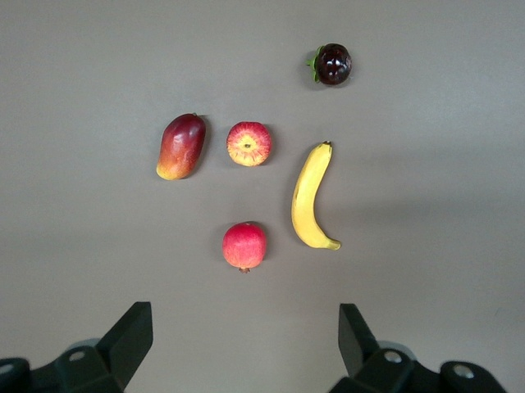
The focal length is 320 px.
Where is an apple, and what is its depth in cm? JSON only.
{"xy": [248, 141], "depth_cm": 49.7}
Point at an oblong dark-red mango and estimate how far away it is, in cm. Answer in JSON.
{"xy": [183, 137], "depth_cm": 51.3}
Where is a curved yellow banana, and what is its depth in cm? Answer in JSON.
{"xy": [307, 228], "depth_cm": 54.7}
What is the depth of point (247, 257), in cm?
53.4
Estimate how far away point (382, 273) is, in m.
0.588
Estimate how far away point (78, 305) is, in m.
0.651
